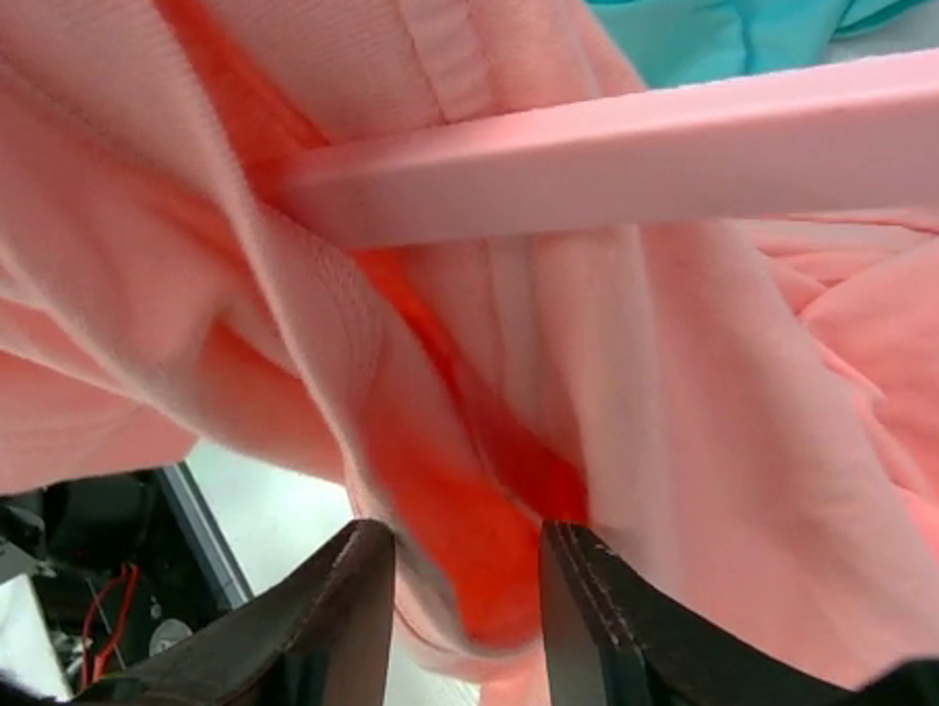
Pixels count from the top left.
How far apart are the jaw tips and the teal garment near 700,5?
30 cm

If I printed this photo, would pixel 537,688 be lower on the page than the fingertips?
yes

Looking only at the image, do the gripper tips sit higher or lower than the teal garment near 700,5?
lower

